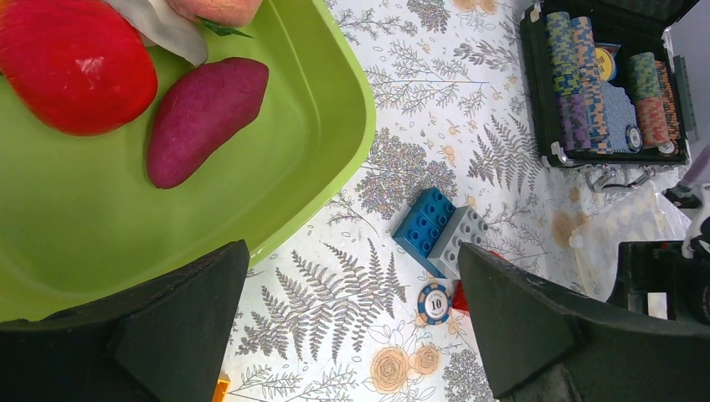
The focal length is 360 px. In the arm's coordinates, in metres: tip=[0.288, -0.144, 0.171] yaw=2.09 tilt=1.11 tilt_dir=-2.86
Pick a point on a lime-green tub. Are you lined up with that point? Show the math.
Lime-green tub: pixel (335, 109)
Going straight down, the gripper lands at: (267, 259)
Gap right in the image ≈ 0.037 m
Gap up in the image ≈ 0.117 m
Image right, in the arm's axes = (cos(yaw), sin(yaw)) = (cos(2.09), sin(2.09)) = (-0.496, 0.868)
Image up, in the arm's axes = (-sin(yaw), cos(yaw)) = (-0.868, -0.496)
Move = gap right × image right + gap up × image up = 0.037 × (-0.496, 0.868) + 0.117 × (-0.868, -0.496) = (-0.120, -0.026) m
Goal = tip + move = (0.288, -0.144) + (-0.120, -0.026) = (0.168, -0.170) m
Length of the move = √((-0.120)² + (-0.026)²) = 0.123 m
Lined up (within 0.02 m)? 0.123 ≥ 0.02, so no
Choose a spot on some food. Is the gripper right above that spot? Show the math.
Food: pixel (205, 116)
Going straight down, the gripper lands at: (267, 259)
Gap right in the image ≈ -0.057 m
Gap up in the image ≈ 0.092 m
Image right, in the arm's axes = (cos(yaw), sin(yaw)) = (cos(2.09), sin(2.09)) = (-0.496, 0.868)
Image up, in the arm's axes = (-sin(yaw), cos(yaw)) = (-0.868, -0.496)
Move = gap right × image right + gap up × image up = -0.057 × (-0.496, 0.868) + 0.092 × (-0.868, -0.496) = (-0.052, -0.095) m
Goal = tip + move = (0.288, -0.144) + (-0.052, -0.095) = (0.236, -0.239) m
Length of the move = √((-0.052)² + (-0.095)²) = 0.108 m
Lined up (within 0.02 m)? 0.108 ≥ 0.02, so no
